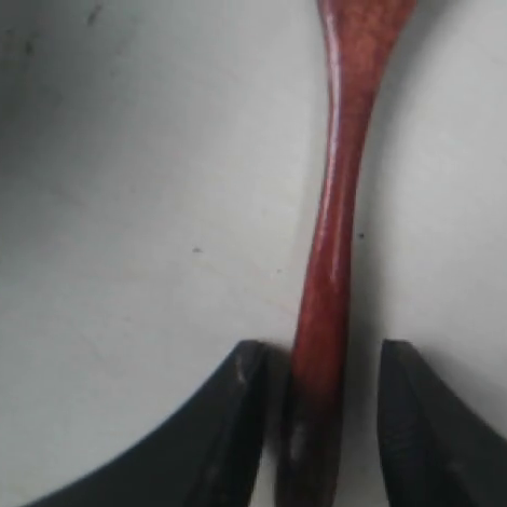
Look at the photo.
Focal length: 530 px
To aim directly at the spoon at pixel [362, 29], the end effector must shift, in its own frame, up.
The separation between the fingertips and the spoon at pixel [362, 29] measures 8 centimetres.
